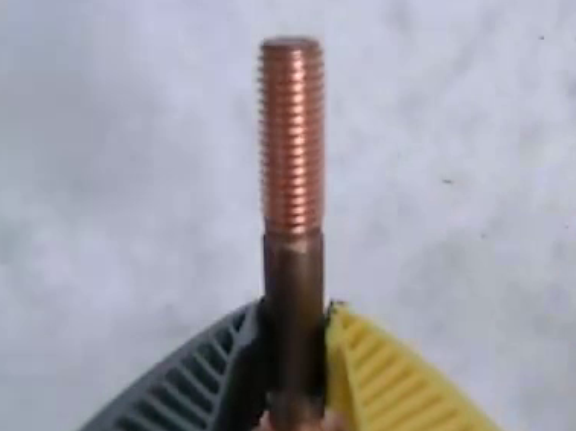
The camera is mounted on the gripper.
What is the Euclidean distance between pixel 383,361 and the copper bolt @ 290,140?
A) 3.9cm
B) 6.8cm
A)
Tell which is farther away: the copper bolt @ 290,140 or pixel 288,26.
A) the copper bolt @ 290,140
B) pixel 288,26
B)
Distance, pixel 112,157 to pixel 288,26?
A) 5.9cm
B) 12.9cm
C) 60.5cm
D) 27.9cm
A)
which is deeper pixel 378,268 or pixel 383,361
A) pixel 378,268
B) pixel 383,361
A)
So how far is pixel 378,268 from pixel 66,415?
A) 26.6cm
B) 17.2cm
C) 41.0cm
D) 11.2cm
D)
What's the straight distance from pixel 58,335 over to pixel 279,280?
A) 21.6cm
B) 3.8cm
C) 6.8cm
D) 12.1cm
D)
